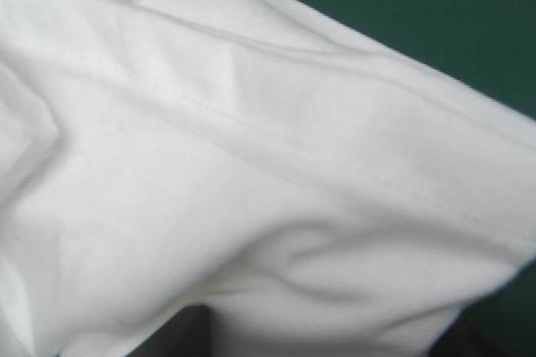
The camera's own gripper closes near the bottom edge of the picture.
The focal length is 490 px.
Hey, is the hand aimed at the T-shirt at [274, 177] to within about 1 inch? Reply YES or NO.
NO

